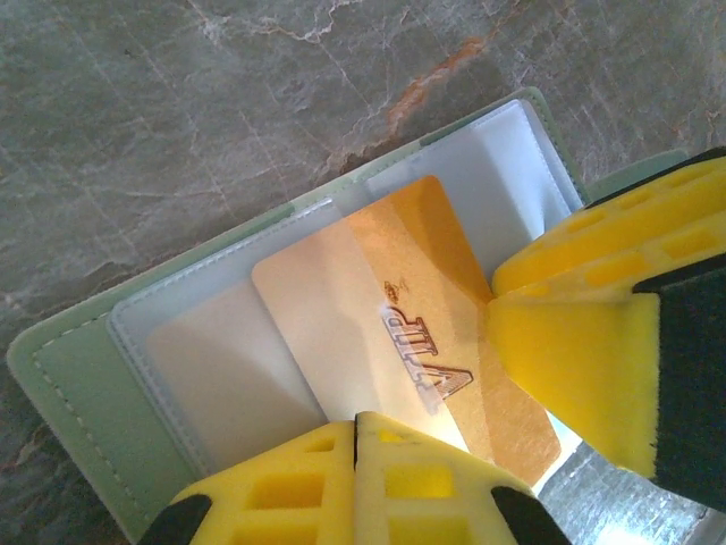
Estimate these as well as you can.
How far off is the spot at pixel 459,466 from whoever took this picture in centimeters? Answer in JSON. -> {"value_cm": 6.9}
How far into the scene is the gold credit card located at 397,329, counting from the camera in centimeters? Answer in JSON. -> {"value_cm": 10.3}
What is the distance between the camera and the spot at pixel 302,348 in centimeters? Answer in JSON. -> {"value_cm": 9.4}
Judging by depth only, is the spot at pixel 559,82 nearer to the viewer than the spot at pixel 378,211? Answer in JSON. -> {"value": false}
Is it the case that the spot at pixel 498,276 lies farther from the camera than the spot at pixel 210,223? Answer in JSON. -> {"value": true}
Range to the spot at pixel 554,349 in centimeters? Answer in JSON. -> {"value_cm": 8.9}
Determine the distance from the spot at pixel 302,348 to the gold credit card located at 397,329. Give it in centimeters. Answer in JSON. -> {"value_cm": 2.3}
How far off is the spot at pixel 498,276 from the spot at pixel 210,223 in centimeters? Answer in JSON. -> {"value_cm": 7.4}
